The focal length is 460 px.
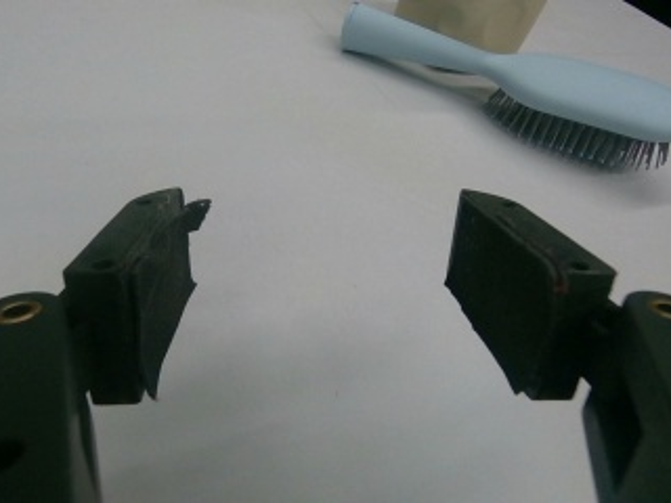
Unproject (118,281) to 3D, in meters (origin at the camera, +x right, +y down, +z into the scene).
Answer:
(-0.035, 0.005, 0.070)

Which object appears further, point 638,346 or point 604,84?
point 604,84

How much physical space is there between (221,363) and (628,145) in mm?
284

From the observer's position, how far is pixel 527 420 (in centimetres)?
16.1

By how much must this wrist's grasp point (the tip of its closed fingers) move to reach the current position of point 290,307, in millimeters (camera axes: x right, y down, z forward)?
(-12, 25, 56)

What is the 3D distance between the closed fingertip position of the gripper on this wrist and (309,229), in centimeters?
8.6

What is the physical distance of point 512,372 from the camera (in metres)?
0.09

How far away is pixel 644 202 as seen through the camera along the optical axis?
11.47 inches

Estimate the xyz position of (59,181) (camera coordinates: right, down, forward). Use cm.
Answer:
(-11.0, -2.8, 17.2)

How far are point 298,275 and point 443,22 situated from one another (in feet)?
0.78

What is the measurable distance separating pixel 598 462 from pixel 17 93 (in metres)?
0.25

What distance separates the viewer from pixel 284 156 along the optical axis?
0.733ft

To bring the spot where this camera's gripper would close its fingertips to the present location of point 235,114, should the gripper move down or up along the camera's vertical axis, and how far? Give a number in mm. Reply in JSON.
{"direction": "up", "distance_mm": 68}

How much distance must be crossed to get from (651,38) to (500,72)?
1.338 ft

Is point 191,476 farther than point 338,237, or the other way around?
point 338,237

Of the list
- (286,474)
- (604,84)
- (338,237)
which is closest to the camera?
(286,474)

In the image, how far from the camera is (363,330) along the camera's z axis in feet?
0.55

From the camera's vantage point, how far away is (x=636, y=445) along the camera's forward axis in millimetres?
69

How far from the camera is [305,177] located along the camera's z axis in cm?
21.6

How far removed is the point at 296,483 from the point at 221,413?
0.094ft

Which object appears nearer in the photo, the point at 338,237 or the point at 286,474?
the point at 286,474

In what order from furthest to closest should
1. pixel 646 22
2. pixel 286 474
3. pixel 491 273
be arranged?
pixel 646 22 → pixel 286 474 → pixel 491 273

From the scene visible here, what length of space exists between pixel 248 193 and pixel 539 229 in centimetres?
13.2

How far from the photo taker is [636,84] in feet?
0.96

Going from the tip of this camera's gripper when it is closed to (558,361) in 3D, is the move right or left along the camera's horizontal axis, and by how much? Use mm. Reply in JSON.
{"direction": "right", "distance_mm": 44}

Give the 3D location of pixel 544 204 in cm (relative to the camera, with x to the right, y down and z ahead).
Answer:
(11.3, -2.6, 25.9)

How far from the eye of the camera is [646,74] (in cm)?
46.8
